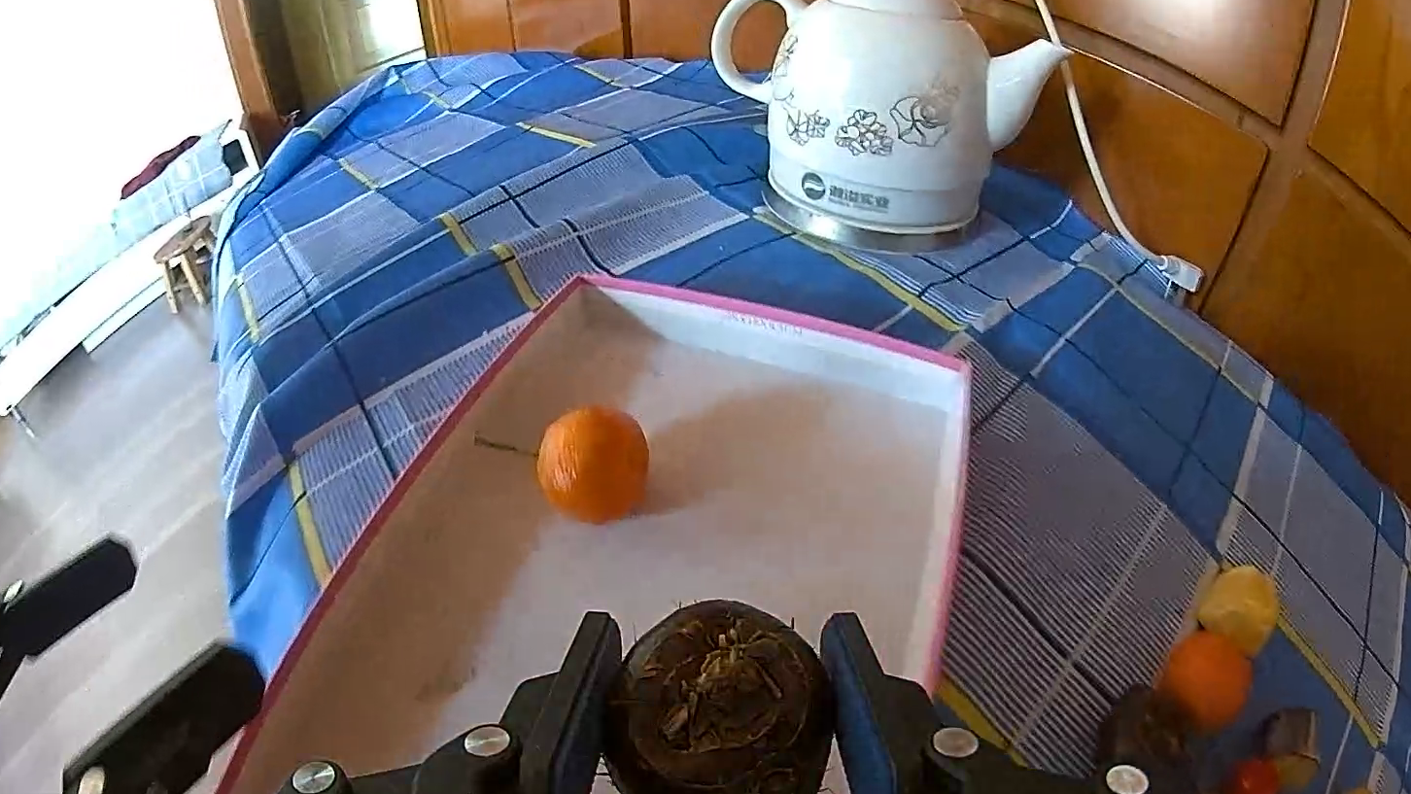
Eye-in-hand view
In a depth image where larger numbers mean farther from the camera, which would have the smaller value, the dark brown hairy round fruit seen at column 720, row 721 or the small orange tangerine seen at column 594, row 464?
The dark brown hairy round fruit.
Cropping in from just one edge, from which edge, top or bottom, would the dark brown hairy round fruit seen at column 720, row 721 survive longer than the small orange tangerine seen at column 594, row 464?
Top.
If I tell someone to run a cable straight from the camera to one object, which needs more cable, the dark brown hairy round fruit seen at column 720, row 721 or the small orange tangerine seen at column 594, row 464?
The small orange tangerine.
